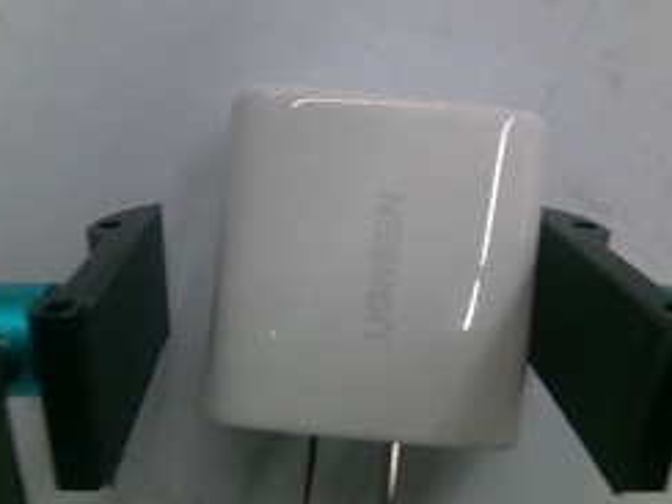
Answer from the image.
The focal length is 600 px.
Input: In this image, is the white USB charger narrower than 2 cm? Write 1 for yes and 0 for no.
Output: 0
Input: In this picture, how far from the camera is the white USB charger? Measure in cm.
Output: 8.2 cm.
